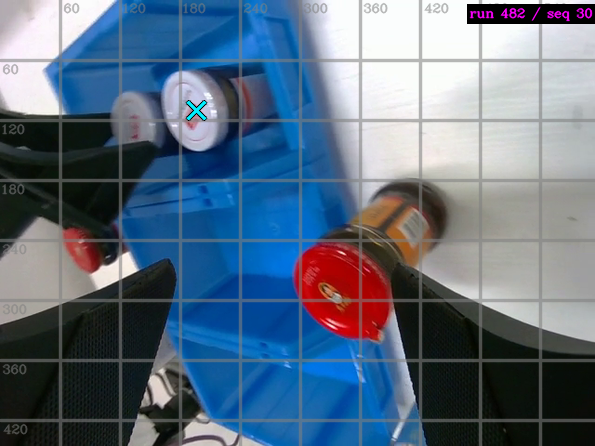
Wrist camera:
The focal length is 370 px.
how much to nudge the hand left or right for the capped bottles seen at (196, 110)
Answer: Around 0.071 m to the left.
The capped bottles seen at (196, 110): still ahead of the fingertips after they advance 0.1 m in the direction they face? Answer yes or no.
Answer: yes
